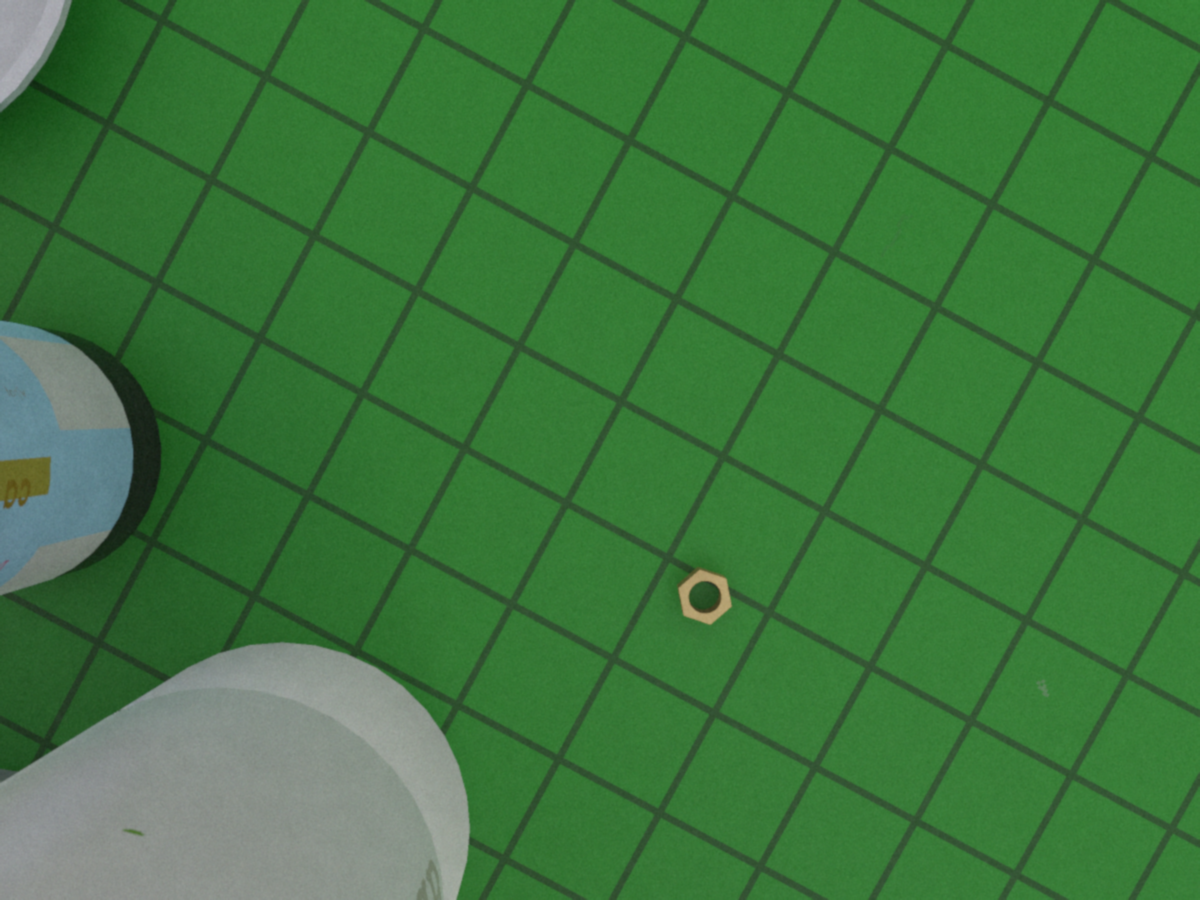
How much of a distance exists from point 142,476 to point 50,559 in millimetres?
29

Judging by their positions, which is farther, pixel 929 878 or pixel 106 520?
pixel 929 878

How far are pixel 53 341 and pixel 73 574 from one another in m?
0.051

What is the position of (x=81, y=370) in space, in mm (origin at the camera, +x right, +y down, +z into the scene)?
(-94, -14, 218)

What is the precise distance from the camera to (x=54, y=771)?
0.521 feet

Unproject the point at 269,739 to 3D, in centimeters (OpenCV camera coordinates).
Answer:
(-5.0, 4.4, 18.2)

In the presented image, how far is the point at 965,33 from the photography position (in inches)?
9.44

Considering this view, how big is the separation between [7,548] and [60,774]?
4.6 centimetres

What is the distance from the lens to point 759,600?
0.799 feet

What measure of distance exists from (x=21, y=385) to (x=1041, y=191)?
192mm

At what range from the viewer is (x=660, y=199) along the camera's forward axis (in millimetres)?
241

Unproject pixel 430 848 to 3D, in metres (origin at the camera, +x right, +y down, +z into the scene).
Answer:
(-0.028, 0.067, 0.201)

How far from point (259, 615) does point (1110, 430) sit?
17.6 cm

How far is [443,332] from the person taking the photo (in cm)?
24.2

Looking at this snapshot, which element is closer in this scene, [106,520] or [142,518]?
[106,520]

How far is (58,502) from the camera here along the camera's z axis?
0.650 ft

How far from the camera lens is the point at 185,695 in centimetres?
19.9

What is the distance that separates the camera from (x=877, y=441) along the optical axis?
24.2 centimetres

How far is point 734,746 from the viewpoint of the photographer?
9.62 inches

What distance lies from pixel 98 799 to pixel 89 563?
0.102m
